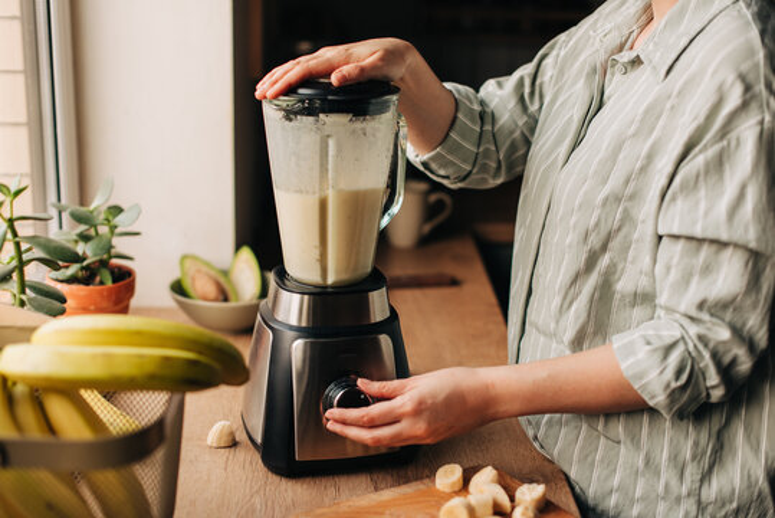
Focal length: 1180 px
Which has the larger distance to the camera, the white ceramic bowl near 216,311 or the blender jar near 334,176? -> the white ceramic bowl
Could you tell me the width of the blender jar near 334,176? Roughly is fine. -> 13 cm
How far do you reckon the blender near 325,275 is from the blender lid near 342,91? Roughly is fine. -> 19 cm
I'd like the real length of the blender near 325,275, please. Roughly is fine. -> 39 cm
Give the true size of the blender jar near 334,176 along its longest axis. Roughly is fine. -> 20 cm
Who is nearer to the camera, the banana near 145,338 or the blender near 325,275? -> the banana
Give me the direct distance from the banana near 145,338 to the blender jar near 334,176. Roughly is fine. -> 31 cm
